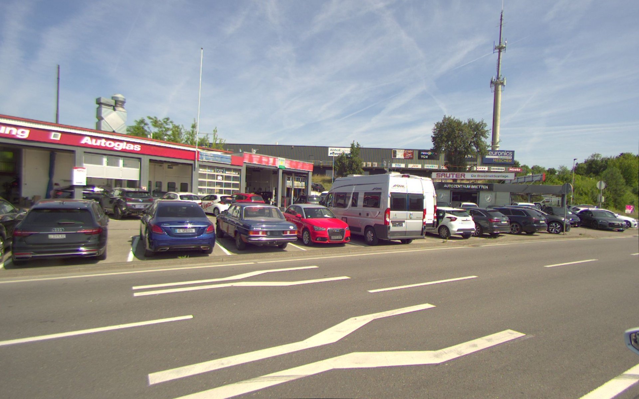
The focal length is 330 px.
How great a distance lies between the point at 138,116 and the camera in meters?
41.5

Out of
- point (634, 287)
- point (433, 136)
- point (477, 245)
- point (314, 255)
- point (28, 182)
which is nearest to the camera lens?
point (634, 287)

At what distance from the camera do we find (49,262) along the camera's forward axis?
7.03 meters

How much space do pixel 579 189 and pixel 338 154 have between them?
4491 cm

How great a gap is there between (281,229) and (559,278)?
23.3ft

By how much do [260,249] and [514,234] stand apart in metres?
12.8

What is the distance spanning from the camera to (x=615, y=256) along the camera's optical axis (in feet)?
33.9

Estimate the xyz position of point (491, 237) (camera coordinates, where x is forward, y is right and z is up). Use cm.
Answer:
(1467, 757, -152)

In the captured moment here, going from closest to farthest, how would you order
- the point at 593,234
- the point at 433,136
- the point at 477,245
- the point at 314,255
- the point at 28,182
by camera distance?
the point at 314,255, the point at 477,245, the point at 593,234, the point at 28,182, the point at 433,136

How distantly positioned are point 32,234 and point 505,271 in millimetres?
10548

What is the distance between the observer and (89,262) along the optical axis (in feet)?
23.5

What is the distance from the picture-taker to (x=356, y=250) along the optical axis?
10415 millimetres

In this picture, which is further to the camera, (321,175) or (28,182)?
(321,175)

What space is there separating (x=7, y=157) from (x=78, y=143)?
18084mm

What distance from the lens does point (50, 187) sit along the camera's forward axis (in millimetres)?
20840

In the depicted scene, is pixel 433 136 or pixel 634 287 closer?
pixel 634 287

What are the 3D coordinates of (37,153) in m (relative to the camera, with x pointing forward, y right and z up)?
(22.65, -19.65, 3.21)

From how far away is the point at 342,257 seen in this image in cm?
903

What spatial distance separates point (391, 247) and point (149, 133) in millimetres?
32830

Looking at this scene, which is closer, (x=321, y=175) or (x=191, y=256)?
(x=191, y=256)

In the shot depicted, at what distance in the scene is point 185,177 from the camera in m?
30.9

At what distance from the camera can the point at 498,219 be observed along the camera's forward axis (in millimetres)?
16634

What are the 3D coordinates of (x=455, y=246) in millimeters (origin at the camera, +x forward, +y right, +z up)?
(11823, 4821, -1543)
